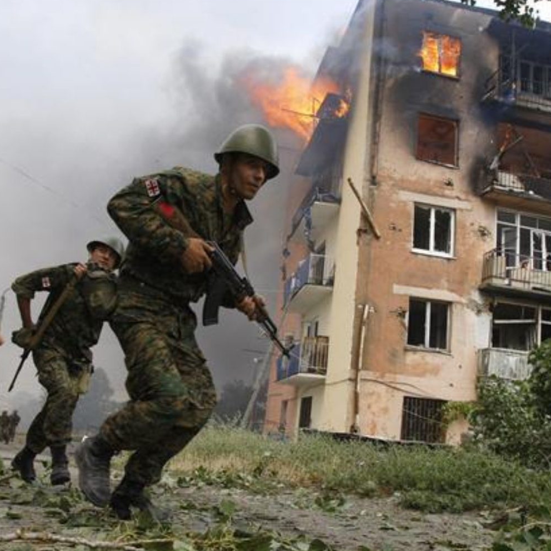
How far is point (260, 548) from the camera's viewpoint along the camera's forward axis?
90.8 inches

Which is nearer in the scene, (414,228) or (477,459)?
(477,459)

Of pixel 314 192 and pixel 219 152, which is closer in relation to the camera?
pixel 219 152

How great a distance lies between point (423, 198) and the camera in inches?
797

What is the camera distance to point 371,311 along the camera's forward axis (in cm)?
1907

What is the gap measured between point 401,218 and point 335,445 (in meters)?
11.4

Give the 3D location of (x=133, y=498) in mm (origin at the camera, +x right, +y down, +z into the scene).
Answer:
(-641, 1007, 3172)

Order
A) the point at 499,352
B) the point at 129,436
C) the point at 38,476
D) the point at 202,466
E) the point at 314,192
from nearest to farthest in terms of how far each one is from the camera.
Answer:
1. the point at 129,436
2. the point at 38,476
3. the point at 202,466
4. the point at 499,352
5. the point at 314,192

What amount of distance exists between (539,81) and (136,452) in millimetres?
22136

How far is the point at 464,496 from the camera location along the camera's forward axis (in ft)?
19.3

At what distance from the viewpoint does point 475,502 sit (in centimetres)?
570

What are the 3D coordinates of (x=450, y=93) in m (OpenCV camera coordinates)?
(5.31, -5.51, 21.35)

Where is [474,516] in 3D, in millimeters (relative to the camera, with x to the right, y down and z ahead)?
(1507, 1832, 5342)

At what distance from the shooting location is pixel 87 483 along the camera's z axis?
3.23 metres

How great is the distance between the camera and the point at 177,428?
3257 mm

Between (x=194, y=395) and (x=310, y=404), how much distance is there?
1970 cm

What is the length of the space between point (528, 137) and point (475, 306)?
5.97m

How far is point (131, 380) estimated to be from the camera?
10.4ft

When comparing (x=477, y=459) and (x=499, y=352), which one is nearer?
(x=477, y=459)

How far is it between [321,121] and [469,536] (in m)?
20.9

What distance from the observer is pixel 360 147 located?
2080 centimetres

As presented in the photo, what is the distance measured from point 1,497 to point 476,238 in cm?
1815

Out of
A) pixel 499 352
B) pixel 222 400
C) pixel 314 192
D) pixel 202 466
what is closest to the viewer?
pixel 202 466
